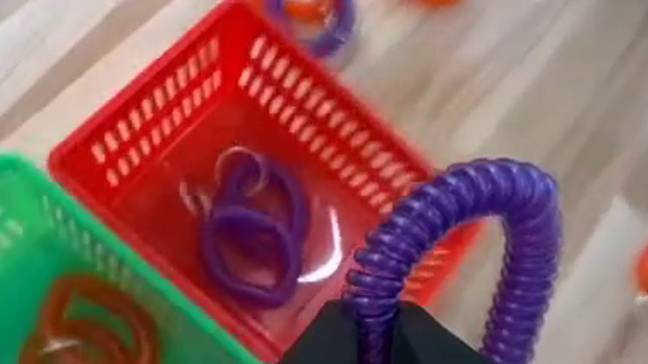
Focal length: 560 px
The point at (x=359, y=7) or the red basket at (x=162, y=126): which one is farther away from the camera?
the point at (x=359, y=7)
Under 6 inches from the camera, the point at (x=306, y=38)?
no
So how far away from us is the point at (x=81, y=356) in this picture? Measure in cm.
approximately 23.1 centimetres
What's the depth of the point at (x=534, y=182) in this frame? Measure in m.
approximately 0.095 metres
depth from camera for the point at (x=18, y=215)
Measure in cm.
approximately 22.8 centimetres
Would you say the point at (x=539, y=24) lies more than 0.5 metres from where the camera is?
no
